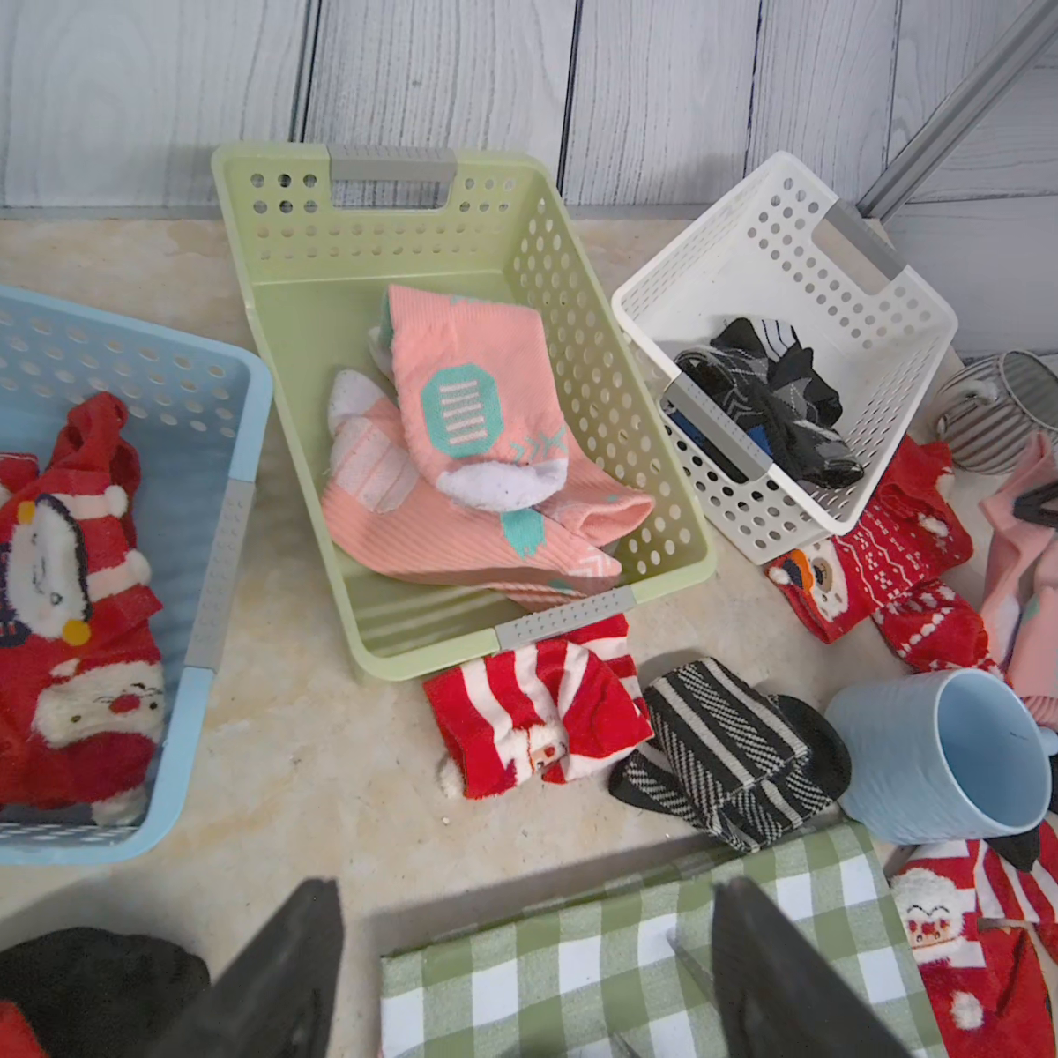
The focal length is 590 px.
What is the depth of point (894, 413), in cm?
45.3
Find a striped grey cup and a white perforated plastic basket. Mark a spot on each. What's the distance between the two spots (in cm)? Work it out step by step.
Striped grey cup: at (1004, 402), depth ≈ 50.3 cm
White perforated plastic basket: at (781, 255), depth ≈ 54.0 cm
Offset in the image plane ≈ 21.8 cm
Depth offset = 54.0 − 50.3 = 3.7 cm
Straight-line distance = √(offset in the image plane² + depth offset²) = √(21.8² + 3.7²) = 22.1 cm
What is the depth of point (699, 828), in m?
0.356
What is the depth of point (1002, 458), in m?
0.522
